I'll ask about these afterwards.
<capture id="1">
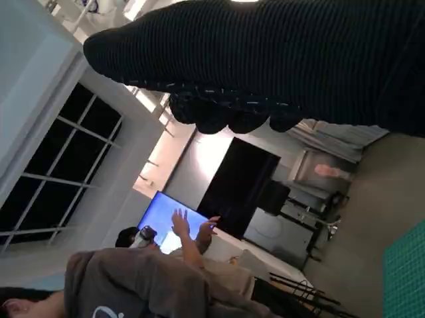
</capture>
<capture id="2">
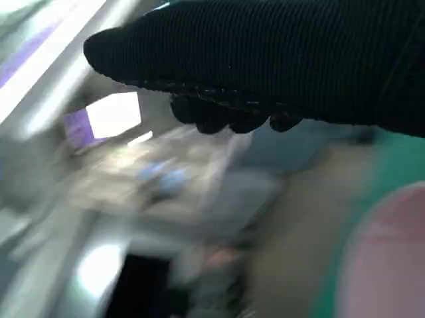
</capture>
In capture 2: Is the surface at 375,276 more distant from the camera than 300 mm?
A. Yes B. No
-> B. No
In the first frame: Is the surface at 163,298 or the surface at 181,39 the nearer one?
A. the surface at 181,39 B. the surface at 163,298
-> A. the surface at 181,39
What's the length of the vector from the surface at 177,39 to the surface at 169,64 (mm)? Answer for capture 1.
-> 7 mm
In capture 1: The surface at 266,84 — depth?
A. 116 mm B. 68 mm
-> B. 68 mm
